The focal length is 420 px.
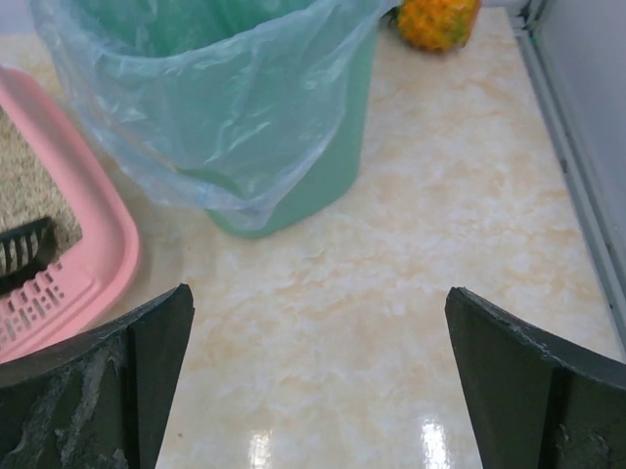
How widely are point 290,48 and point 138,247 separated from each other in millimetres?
239

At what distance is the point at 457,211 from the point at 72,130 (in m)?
0.42

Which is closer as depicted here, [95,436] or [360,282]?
[95,436]

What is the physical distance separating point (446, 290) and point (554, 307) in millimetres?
107

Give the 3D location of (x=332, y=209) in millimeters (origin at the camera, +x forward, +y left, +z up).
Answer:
(481, -22, 28)

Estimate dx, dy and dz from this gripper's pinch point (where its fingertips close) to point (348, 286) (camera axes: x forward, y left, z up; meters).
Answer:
(0.290, -0.035, -0.033)

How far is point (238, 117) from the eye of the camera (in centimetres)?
26.0

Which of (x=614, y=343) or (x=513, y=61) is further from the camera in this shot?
(x=513, y=61)

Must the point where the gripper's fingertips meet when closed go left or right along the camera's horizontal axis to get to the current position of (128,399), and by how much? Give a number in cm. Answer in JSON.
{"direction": "left", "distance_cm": 4.6}

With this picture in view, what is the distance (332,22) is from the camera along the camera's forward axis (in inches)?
9.83

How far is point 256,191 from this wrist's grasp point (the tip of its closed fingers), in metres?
0.17

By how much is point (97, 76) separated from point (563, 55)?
0.61m

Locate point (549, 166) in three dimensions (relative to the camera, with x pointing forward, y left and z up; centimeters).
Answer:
(48.6, -27.9, 8.0)

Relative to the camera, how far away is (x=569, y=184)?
489 millimetres

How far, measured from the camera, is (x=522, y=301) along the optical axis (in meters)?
0.42

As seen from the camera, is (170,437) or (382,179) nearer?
(170,437)

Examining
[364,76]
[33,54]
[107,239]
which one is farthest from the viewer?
[33,54]

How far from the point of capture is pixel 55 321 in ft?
1.16

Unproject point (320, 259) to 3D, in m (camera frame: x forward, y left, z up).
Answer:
(0.455, -0.009, -0.027)

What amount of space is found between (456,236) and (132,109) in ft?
1.11

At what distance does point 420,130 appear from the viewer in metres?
0.52

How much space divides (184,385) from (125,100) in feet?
0.89

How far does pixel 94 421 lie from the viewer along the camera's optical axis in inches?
3.42

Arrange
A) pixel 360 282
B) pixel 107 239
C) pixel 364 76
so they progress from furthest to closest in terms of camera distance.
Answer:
1. pixel 360 282
2. pixel 107 239
3. pixel 364 76

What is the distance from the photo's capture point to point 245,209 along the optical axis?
302 mm

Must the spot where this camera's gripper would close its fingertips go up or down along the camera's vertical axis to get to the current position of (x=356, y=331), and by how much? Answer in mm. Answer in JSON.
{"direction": "down", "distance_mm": 75}

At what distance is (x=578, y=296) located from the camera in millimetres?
414
